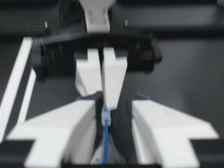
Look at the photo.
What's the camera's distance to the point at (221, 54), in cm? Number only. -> 49.8
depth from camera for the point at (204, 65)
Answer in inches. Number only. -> 18.6
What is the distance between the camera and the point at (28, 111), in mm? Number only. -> 386
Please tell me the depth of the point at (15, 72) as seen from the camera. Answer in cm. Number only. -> 44.4
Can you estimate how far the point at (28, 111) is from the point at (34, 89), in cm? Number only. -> 4.9
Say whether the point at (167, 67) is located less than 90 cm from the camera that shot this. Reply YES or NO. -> YES.
